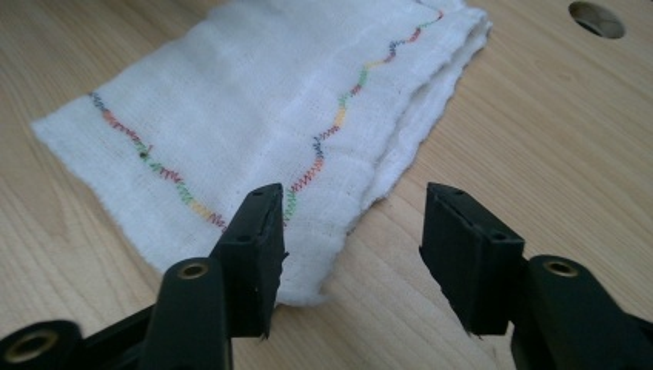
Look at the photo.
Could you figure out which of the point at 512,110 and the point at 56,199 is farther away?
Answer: The point at 512,110
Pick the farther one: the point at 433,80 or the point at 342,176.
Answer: The point at 433,80
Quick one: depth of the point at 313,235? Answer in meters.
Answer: 0.151m
